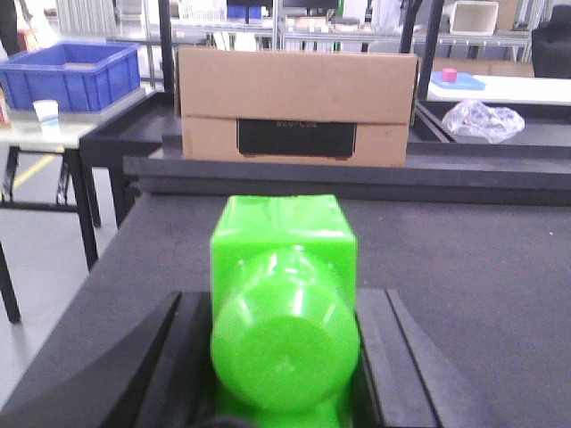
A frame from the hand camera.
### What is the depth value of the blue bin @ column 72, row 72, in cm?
136.9 centimetres.

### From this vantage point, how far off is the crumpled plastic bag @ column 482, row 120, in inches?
63.0 inches.

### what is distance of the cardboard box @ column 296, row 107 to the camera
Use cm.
86.4 centimetres.

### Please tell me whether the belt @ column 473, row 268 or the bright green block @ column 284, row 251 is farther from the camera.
The belt.

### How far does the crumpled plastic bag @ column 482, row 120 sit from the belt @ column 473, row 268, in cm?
105.1 centimetres.

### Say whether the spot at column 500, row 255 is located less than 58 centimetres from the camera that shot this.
No.

